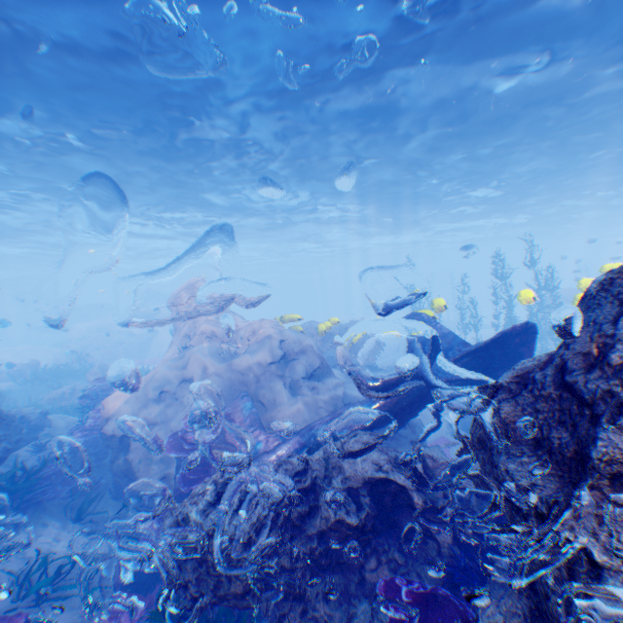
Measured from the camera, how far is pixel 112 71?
9.94 metres

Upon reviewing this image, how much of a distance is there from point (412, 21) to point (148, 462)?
14.4m

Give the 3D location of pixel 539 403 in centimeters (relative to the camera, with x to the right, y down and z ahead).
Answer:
(189, 76, 258)

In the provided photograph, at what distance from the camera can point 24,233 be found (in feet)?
91.9

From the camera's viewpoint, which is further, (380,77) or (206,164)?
(206,164)

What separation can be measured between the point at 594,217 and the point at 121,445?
167 feet

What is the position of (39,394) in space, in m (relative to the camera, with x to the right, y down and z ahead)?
(-16.84, 5.15, 19.28)

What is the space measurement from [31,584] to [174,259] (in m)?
47.0

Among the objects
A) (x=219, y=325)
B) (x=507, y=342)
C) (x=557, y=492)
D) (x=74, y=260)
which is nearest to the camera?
(x=557, y=492)

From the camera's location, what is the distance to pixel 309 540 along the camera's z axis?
4.18m

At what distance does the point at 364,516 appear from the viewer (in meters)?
4.22

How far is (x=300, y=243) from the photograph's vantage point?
4209cm

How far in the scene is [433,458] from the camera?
16.3 ft

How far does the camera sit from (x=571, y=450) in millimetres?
2205

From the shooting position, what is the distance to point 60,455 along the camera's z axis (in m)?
9.90

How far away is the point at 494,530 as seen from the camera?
4488 millimetres

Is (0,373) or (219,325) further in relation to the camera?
(0,373)

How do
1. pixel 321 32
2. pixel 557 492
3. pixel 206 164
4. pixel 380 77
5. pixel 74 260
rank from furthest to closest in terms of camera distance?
pixel 74 260
pixel 206 164
pixel 380 77
pixel 321 32
pixel 557 492

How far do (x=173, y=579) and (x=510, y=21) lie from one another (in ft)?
49.0

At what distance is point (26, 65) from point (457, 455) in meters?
15.4

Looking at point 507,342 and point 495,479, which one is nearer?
point 495,479

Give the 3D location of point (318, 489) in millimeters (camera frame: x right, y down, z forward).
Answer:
(106, 2573, 4512)

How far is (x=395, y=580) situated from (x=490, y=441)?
184 centimetres
